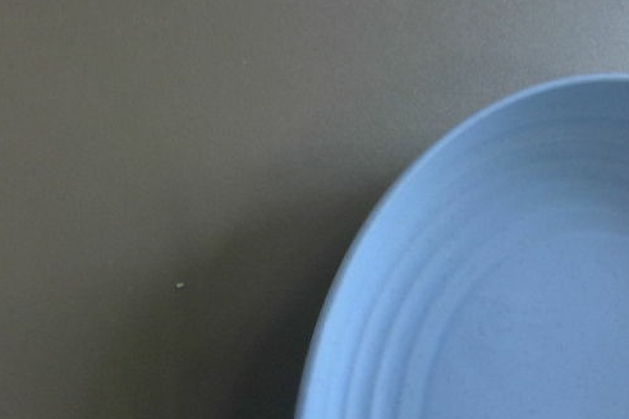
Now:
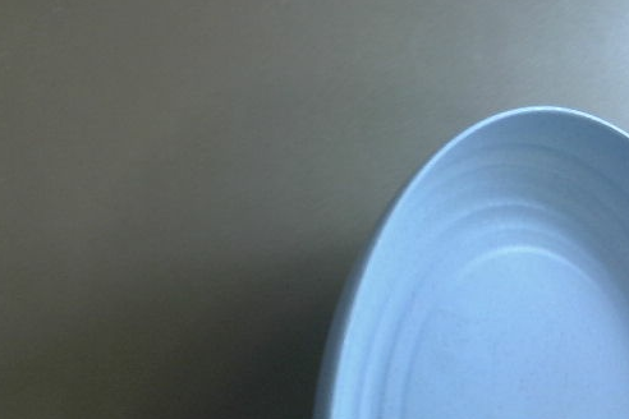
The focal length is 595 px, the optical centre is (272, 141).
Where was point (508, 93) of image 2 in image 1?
out of view
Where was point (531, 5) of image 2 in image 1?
out of view
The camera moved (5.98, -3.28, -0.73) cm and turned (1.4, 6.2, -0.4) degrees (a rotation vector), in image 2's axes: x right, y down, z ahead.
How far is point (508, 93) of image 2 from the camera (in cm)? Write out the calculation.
Same point in image 1: out of view, so can't triangulate
Depth by eye ≈ 27.6 cm
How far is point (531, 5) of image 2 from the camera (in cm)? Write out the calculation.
Same point in image 1: out of view, so can't triangulate
Depth by eye ≈ 29.5 cm
